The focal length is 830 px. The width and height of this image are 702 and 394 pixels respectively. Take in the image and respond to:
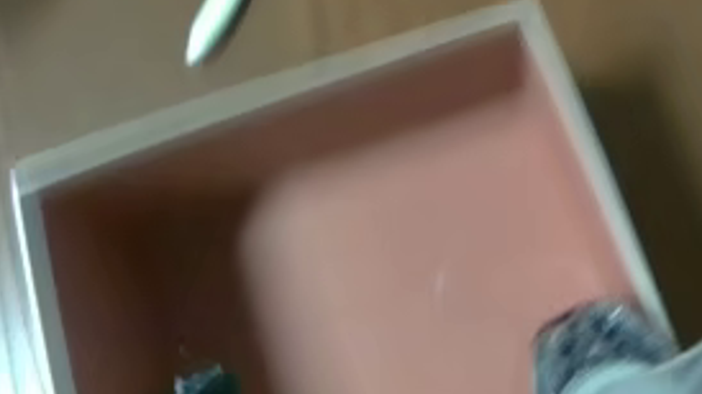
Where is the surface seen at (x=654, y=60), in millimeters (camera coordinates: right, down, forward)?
(141, -64, 368)

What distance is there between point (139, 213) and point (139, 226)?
13 millimetres

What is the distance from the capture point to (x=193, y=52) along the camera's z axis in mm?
407

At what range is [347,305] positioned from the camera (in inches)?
14.56

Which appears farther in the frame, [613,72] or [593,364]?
[613,72]

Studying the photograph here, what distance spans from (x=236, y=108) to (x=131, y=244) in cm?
10.7

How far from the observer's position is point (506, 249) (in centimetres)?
36.1

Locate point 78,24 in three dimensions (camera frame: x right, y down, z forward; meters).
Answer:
(-0.129, -0.084, 0.424)

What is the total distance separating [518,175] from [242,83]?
0.137 metres

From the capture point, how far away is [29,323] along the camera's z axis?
0.396 m

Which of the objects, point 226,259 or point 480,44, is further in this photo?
point 226,259

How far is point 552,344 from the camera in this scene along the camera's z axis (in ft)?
0.847

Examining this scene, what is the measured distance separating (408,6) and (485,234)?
117mm

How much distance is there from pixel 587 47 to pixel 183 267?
0.682ft

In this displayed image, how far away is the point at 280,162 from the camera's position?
36.6 centimetres

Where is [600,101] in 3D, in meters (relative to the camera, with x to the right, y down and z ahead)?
(0.115, -0.044, 0.369)

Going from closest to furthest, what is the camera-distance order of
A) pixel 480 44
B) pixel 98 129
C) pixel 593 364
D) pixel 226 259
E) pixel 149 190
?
pixel 593 364 < pixel 480 44 < pixel 149 190 < pixel 226 259 < pixel 98 129

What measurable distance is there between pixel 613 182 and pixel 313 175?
0.442 ft

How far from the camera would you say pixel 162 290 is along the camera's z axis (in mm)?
383

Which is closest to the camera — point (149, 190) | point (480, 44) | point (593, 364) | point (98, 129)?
point (593, 364)

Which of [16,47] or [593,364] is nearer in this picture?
[593,364]

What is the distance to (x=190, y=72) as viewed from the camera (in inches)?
16.05

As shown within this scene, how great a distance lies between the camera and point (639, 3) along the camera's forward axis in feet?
1.230
